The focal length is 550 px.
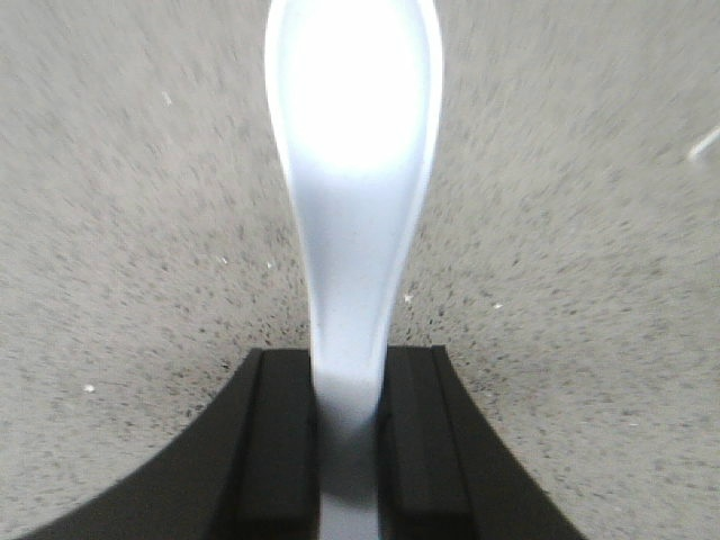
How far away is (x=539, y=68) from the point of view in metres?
0.326

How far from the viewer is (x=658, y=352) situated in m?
0.280

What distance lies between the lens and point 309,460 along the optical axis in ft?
0.273

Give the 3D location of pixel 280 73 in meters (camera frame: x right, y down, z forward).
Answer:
(-0.012, -0.031, 0.099)

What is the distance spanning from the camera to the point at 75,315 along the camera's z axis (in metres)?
0.290

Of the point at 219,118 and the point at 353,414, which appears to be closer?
the point at 353,414

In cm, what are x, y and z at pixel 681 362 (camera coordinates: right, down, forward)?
(16.7, 5.7, 27.9)

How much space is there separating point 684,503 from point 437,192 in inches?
7.49

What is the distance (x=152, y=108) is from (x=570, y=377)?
27.0 centimetres

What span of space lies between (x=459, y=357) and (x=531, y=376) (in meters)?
0.036

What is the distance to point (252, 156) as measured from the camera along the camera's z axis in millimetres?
313

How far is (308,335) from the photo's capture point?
287mm

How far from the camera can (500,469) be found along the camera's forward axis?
7.6 cm

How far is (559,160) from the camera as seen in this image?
31.0 centimetres

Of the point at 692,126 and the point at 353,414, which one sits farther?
the point at 692,126

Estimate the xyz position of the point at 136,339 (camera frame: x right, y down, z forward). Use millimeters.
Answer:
(-107, 47, 287)

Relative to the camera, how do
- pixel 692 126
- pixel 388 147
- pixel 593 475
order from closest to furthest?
pixel 388 147, pixel 593 475, pixel 692 126

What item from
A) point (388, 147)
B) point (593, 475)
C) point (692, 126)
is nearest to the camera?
point (388, 147)

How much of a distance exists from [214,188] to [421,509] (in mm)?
261

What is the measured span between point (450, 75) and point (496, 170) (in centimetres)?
6.4

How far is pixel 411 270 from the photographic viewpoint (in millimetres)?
296

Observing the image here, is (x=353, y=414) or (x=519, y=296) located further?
(x=519, y=296)

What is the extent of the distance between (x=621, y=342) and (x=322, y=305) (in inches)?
9.24
